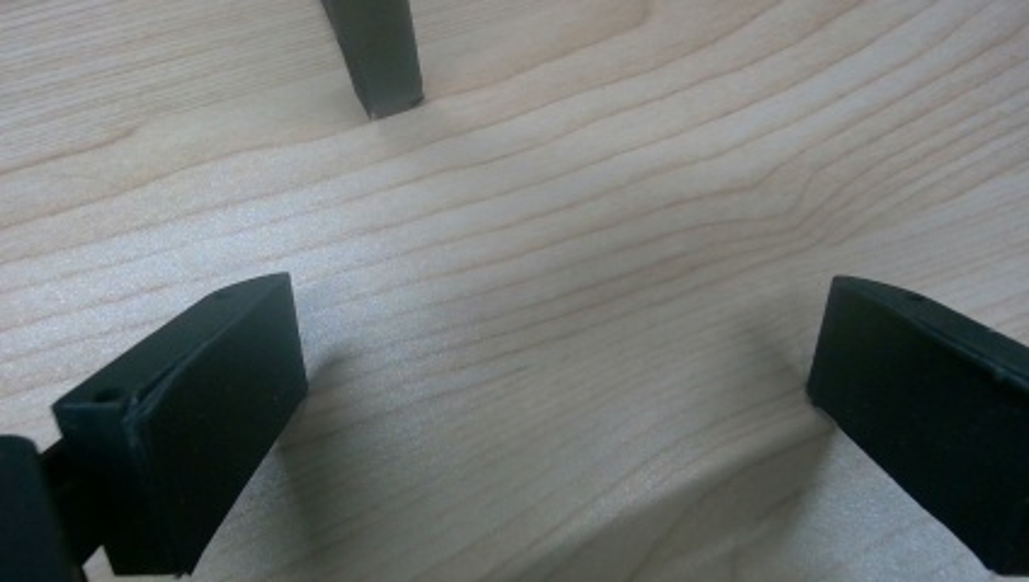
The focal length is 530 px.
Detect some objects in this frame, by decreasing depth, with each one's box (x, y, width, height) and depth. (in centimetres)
dark gray rectangular bar: [323, 0, 102, 119]; 11.8 cm
dark gray rectangular bar: [808, 276, 221, 299]; 7.6 cm

